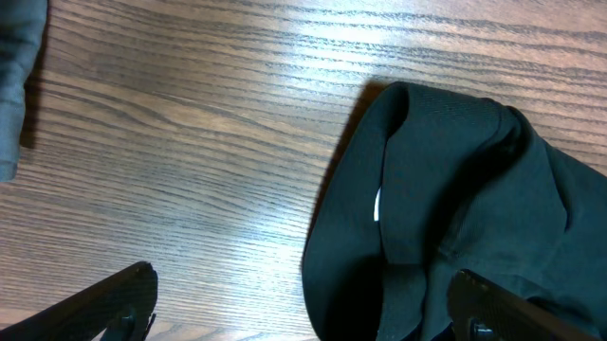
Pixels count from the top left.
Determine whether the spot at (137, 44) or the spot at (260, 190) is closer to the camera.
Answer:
the spot at (137, 44)
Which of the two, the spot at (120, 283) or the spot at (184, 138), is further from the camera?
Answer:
the spot at (184, 138)
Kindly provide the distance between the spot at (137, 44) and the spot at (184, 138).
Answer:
2.1 inches
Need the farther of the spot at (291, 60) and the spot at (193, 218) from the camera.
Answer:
the spot at (193, 218)
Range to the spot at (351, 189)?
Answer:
7.4 inches
